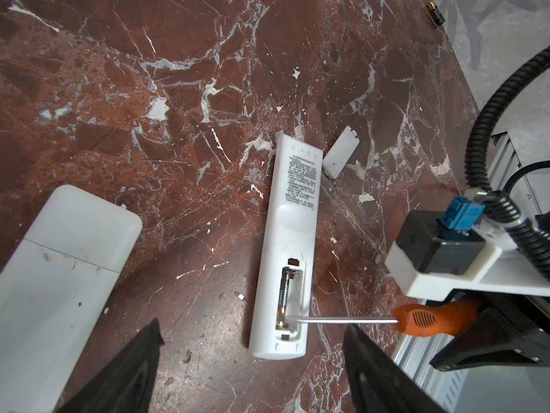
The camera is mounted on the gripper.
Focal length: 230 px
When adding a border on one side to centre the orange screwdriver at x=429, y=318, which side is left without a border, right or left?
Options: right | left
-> left
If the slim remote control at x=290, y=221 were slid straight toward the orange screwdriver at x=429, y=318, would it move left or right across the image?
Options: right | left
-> right
